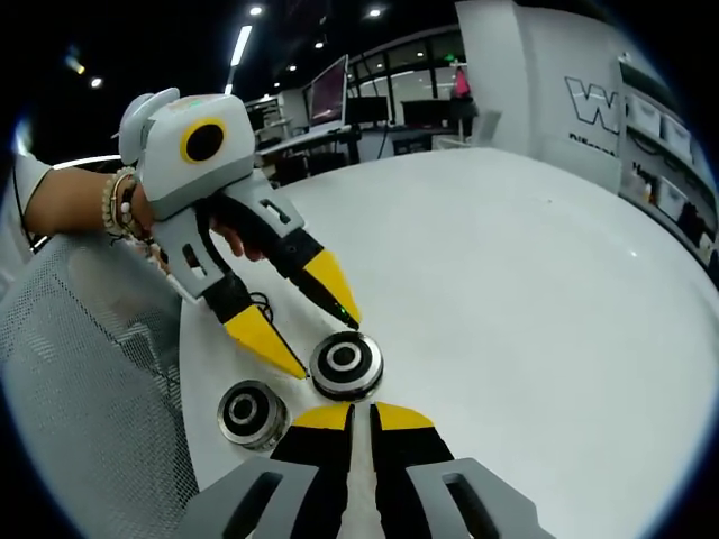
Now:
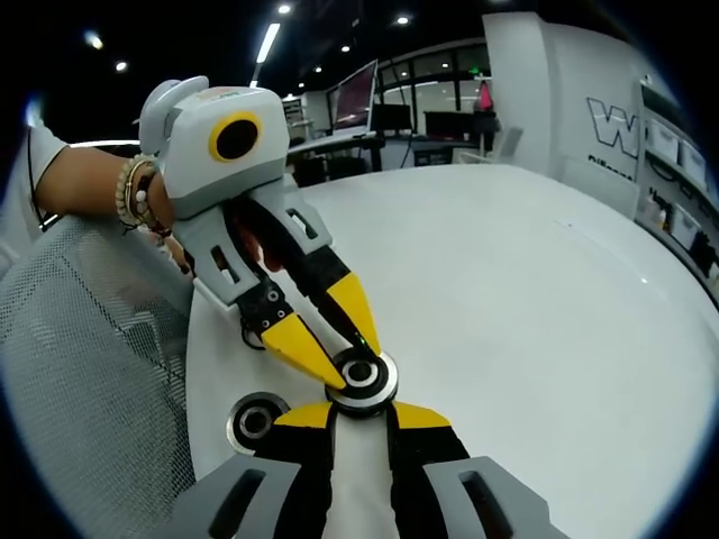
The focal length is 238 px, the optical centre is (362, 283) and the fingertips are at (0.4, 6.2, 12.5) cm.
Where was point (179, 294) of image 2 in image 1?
[171, 302]
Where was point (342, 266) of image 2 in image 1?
[315, 244]
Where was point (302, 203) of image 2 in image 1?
[275, 194]
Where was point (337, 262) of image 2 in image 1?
[311, 241]
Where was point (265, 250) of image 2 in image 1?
[245, 243]
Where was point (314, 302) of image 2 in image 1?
[294, 282]
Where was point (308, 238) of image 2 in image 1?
[282, 223]
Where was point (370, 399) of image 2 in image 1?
[354, 383]
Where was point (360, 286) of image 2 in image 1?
[334, 260]
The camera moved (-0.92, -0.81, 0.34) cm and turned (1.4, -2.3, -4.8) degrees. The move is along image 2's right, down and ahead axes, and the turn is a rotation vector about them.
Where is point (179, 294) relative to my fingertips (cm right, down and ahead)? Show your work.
Match in image 1: (171, 302)
Lens distortion: too large to triangulate
Depth ≈ 23.3 cm
Right of the camera ≈ -23.0 cm
Down from the camera ≈ 1.4 cm
From the fingertips = (right, down, depth) - fingertips = (-23.0, 1.4, 23.3) - (0.4, 6.2, 12.5) = (-23.4, -4.8, 10.8) cm
Is that point where the fingertips would close? no
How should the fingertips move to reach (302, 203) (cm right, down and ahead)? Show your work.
Match in image 1: (275, 194)
Lens distortion: small
Without the rotation = (275, 194) rotated by (-1.4, 2.3, 4.8) degrees = (294, 195)
Parallax in x = 294 - 302 = -8 px, too small to triangulate
Depth ≈ 13.9 cm
Right of the camera ≈ -3.7 cm
Down from the camera ≈ -5.0 cm
From the fingertips = (right, down, depth) - fingertips = (-3.7, -5.0, 13.9) - (0.4, 6.2, 12.5) = (-4.1, -11.2, 1.4) cm
Is that point where the fingertips would close? no
